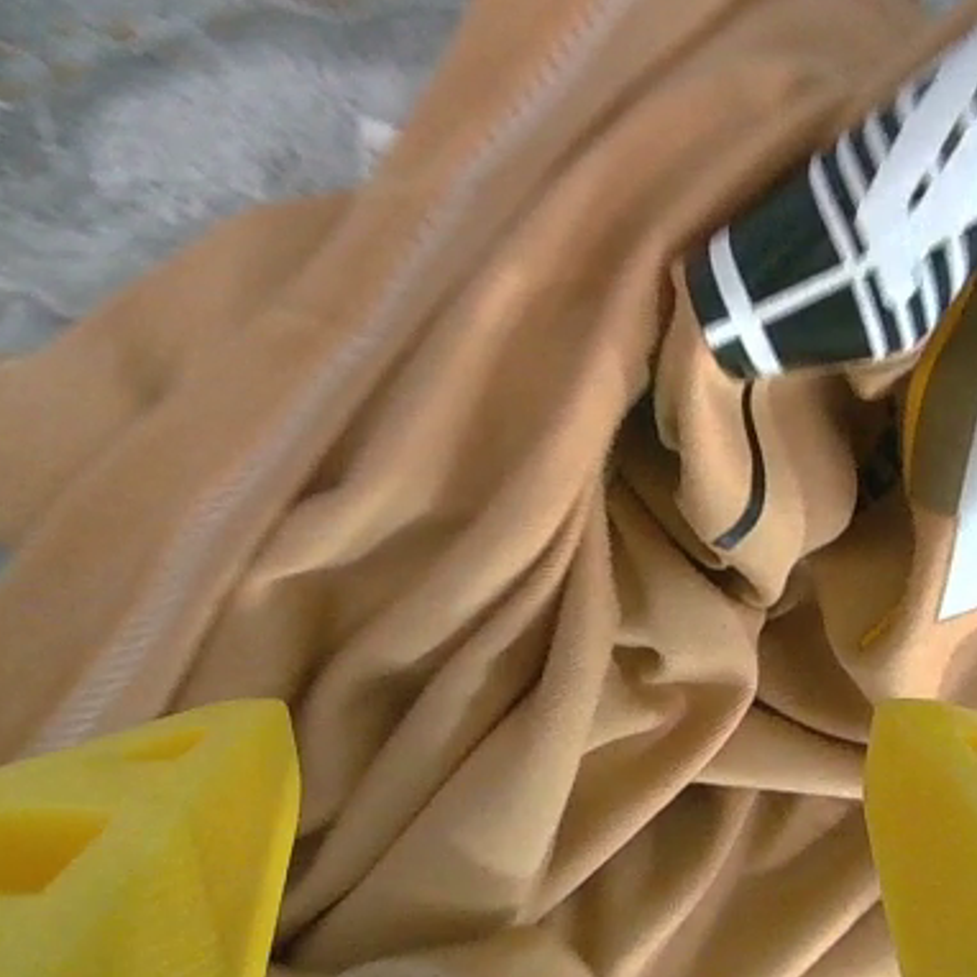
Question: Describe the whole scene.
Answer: A heap of crumpled tan fabric with a pale stitched seam fills most of the view, lying on a mottled grey surface. On the right there is a dark item with white stripes in a plaid-like pattern, along with part of something white. Yellow gripper fingers reach in from the bottom corners.

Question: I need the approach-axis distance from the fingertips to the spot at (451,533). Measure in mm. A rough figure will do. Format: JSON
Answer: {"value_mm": 41}

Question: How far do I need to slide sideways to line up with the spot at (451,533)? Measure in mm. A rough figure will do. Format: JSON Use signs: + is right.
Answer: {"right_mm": -17}

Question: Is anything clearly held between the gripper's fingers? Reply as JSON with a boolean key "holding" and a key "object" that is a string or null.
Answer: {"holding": false, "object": null}

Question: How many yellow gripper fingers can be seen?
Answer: Two yellow gripper fingers can be seen.

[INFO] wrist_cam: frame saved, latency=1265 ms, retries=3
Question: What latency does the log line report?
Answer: 1265 ms

